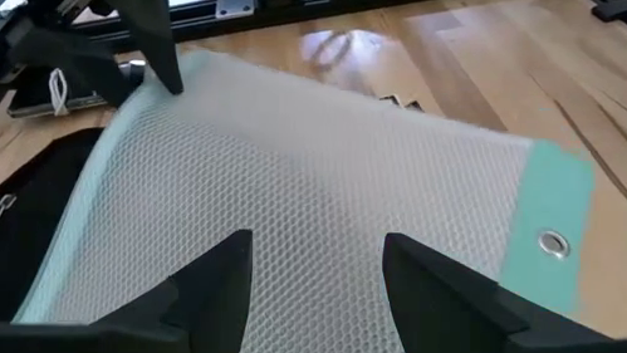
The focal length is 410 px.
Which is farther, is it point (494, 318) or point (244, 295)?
point (244, 295)

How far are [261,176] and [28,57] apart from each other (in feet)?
0.527

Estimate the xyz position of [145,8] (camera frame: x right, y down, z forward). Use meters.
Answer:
(-0.096, -0.096, 0.225)

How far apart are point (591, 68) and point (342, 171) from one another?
0.342m

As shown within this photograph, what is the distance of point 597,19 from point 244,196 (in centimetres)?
48.2

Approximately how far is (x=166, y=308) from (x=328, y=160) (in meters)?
0.165

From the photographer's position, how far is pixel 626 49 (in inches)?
17.08

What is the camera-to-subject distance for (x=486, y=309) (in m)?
0.066

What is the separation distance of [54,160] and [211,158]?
4.88 inches

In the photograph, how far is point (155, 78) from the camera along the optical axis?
0.246 meters

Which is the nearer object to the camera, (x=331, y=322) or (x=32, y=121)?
(x=331, y=322)

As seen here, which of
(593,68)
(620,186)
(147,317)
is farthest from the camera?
(593,68)

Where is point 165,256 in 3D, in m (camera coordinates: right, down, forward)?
(-0.073, 0.039, 0.194)

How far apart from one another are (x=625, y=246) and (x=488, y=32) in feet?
0.955

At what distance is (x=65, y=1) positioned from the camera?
228 mm

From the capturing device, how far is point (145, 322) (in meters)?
0.058

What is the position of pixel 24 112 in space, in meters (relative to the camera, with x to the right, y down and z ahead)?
(-0.326, -0.072, 0.432)

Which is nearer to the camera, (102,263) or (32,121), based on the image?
(102,263)

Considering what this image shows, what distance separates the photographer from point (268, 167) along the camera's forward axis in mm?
215

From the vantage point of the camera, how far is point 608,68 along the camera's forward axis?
416 mm

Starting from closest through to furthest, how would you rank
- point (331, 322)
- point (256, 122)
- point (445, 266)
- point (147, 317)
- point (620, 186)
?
point (147, 317) → point (445, 266) → point (331, 322) → point (256, 122) → point (620, 186)

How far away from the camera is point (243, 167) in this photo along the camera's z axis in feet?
0.702

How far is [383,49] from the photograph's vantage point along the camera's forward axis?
0.479 m
